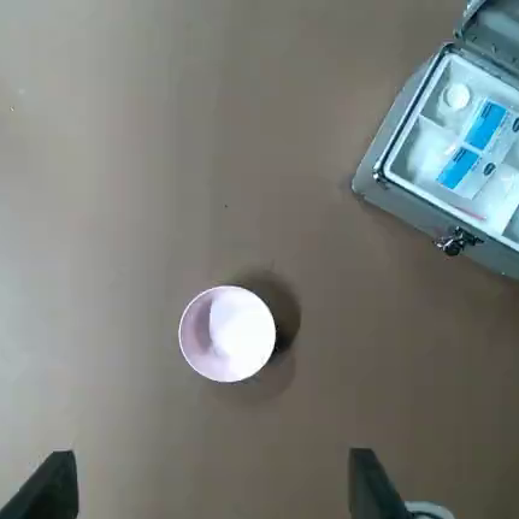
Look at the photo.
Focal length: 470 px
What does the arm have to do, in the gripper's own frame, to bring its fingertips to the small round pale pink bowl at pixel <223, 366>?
Left 1.8 cm, then down 9.4 cm, then forward 43.9 cm.
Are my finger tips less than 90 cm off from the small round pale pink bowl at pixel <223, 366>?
Yes.
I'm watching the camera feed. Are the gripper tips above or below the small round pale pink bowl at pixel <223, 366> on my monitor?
Below.
